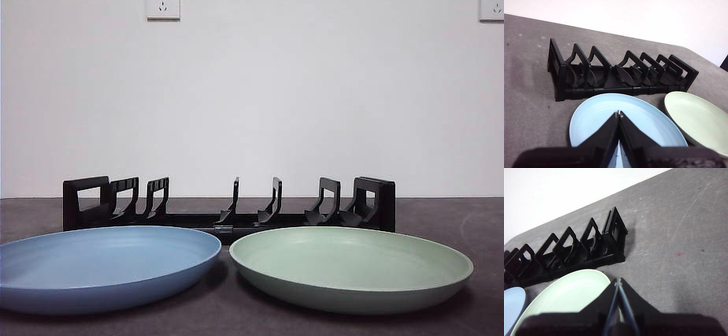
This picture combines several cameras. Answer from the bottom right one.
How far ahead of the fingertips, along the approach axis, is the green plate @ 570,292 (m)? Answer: 0.158 m
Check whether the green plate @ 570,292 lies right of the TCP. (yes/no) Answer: no
